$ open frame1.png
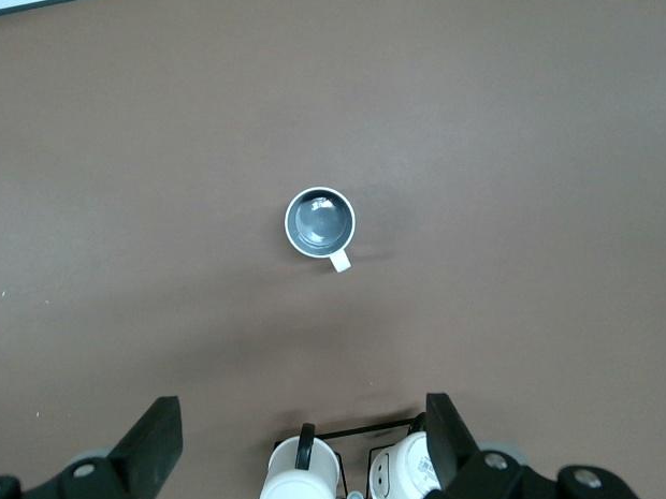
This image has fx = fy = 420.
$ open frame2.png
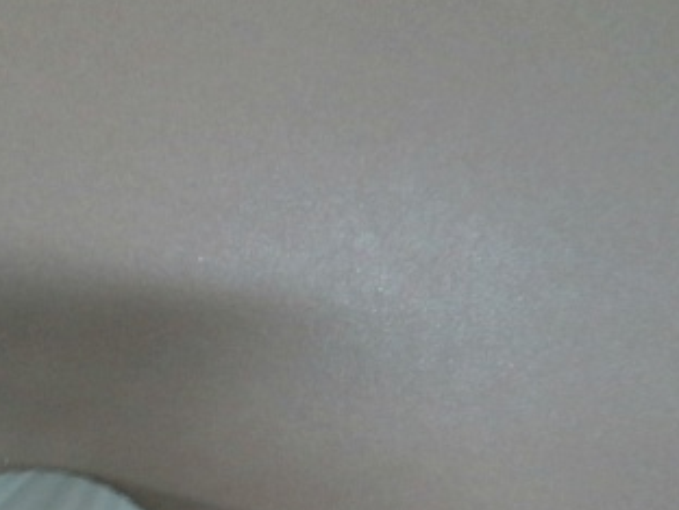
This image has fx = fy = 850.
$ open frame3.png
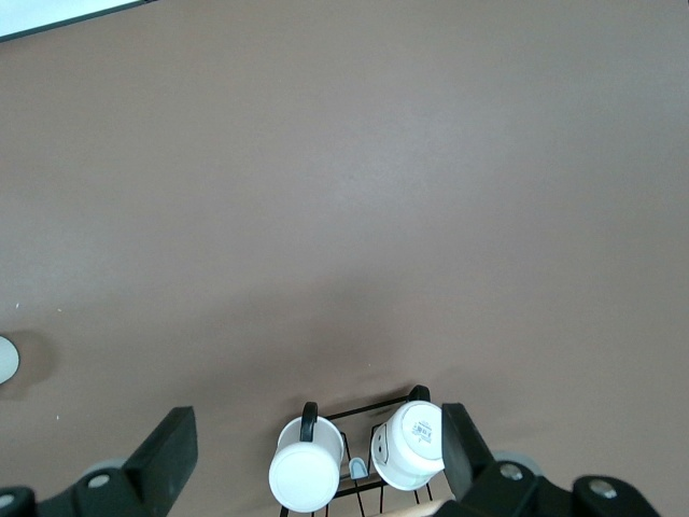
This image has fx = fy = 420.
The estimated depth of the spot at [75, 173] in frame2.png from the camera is 19.7 centimetres.
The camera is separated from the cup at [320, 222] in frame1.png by 56.6 centimetres.
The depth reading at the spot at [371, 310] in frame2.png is 20.3 centimetres.
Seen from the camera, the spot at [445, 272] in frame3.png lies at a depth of 62.8 centimetres.
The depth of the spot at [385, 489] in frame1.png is 51.1 centimetres.
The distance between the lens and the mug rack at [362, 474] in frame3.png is 54.0 centimetres.
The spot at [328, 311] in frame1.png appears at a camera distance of 58.5 centimetres.
